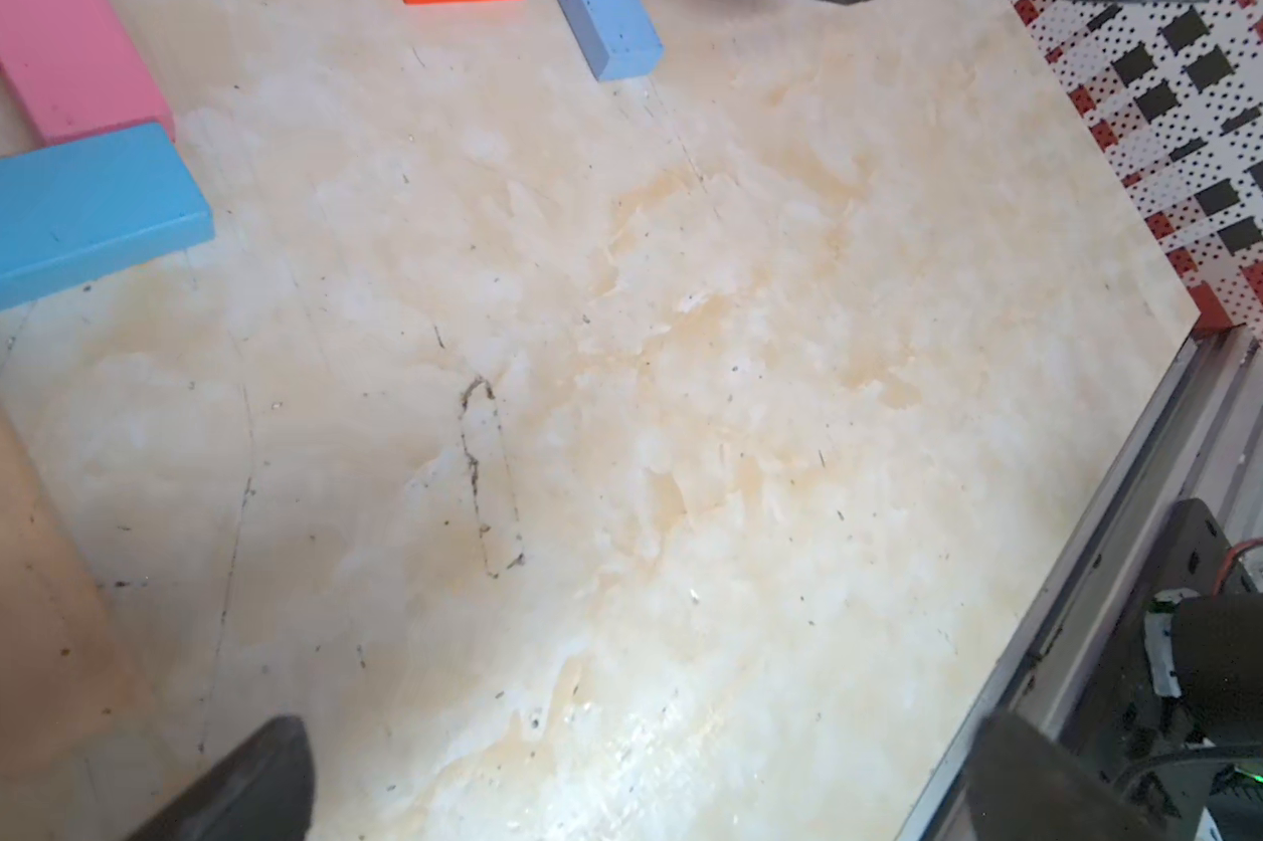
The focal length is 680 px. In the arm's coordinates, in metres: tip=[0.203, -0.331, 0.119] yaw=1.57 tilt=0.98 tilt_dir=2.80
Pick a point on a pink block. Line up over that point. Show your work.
Pink block: at (49, 22)
Spot straight below the gripper: (460, 729)
Offset right in the image ≈ -0.128 m
Offset up in the image ≈ 0.155 m
Image right, in the arm's axes = (cos(yaw), sin(yaw)) = (cos(1.57), sin(1.57)) = (0.001, 1.000)
Image up, in the arm's axes = (-sin(yaw), cos(yaw)) = (-1.000, 0.001)
Move = offset right * image right + offset up * image up = -0.128 * (0.001, 1.000) + 0.155 * (-1.000, 0.001) = (-0.155, -0.128) m
Goal = tip + move = (0.203, -0.331) + (-0.155, -0.128) = (0.048, -0.459) m
Distance to move = sqrt((-0.155)^2 + (-0.128)^2) = 0.201 m
Already lined up (within 0.02 m)? 0.201 >= 0.02, so no
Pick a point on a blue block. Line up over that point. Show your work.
Blue block: at (16, 228)
Spot straight below the gripper: (460, 729)
Offset right in the image ≈ -0.119 m
Offset up in the image ≈ 0.100 m
Image right, in the arm's axes = (cos(yaw), sin(yaw)) = (cos(1.57), sin(1.57)) = (0.001, 1.000)
Image up, in the arm's axes = (-sin(yaw), cos(yaw)) = (-1.000, 0.001)
Move = offset right * image right + offset up * image up = -0.119 * (0.001, 1.000) + 0.100 * (-1.000, 0.001) = (-0.100, -0.119) m
Goal = tip + move = (0.203, -0.331) + (-0.100, -0.119) = (0.103, -0.450) m
Distance to move = sqrt((-0.100)^2 + (-0.119)^2) = 0.155 m
Already lined up (within 0.02 m)? 0.155 >= 0.02, so no
